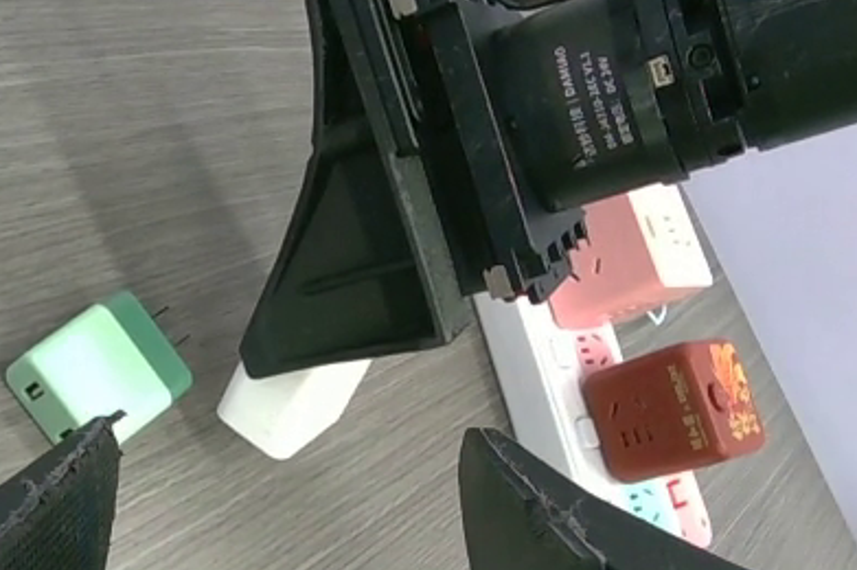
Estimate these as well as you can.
- To pick up the red cube at (671,411), how wide is it across (m)? Tell me briefly.
- The span of the red cube at (671,411) from edge to edge is 0.073 m.
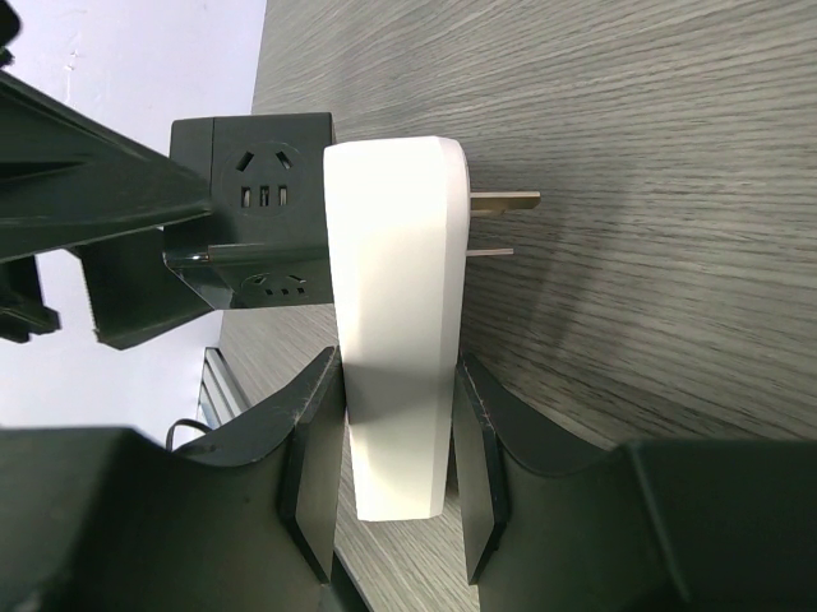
- To pick up the white socket block, how wide is it across (m)? Tell me briefly.
- The span of the white socket block from edge to edge is 0.030 m.
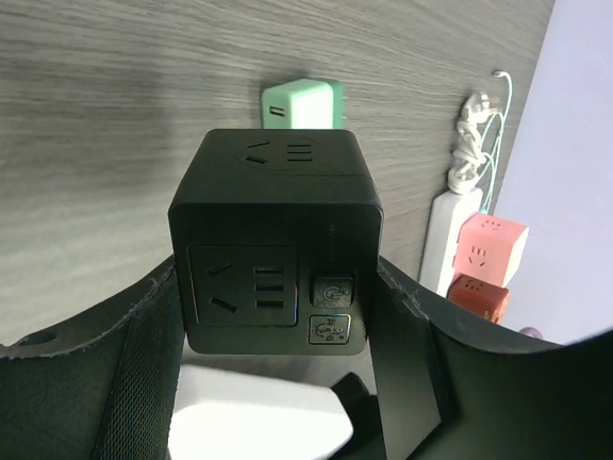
- To pick up the black cube adapter at (276,209), how wide is it across (m)? Tell me briefly.
- The span of the black cube adapter at (276,209) from edge to edge is 0.055 m.
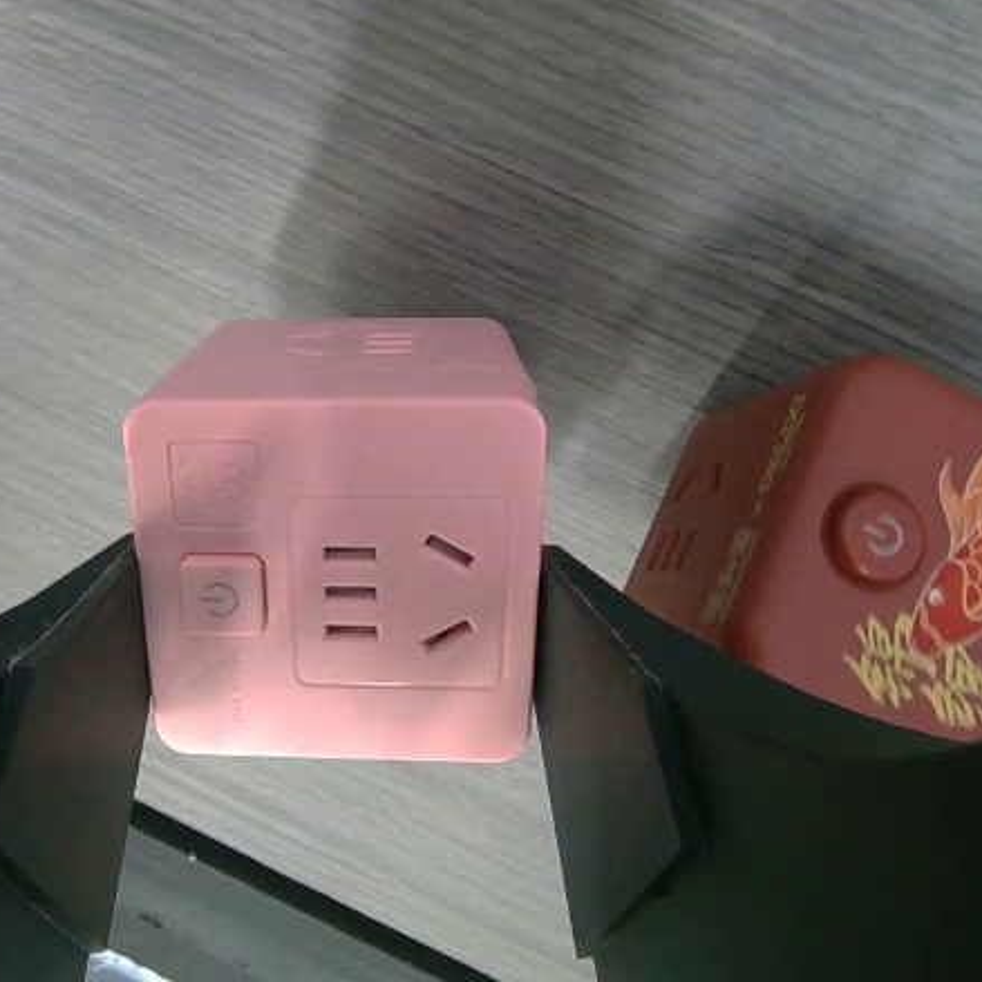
- To pick up the pink adapter, how wide is it across (m)? Tell me briefly.
- The span of the pink adapter from edge to edge is 0.058 m.
